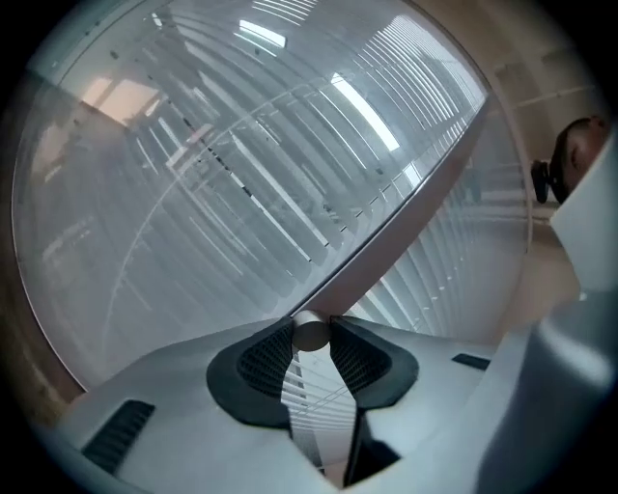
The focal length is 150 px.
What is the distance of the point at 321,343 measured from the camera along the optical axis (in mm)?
95

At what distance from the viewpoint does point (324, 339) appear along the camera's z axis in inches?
3.72

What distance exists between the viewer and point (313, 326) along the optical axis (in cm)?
9.2
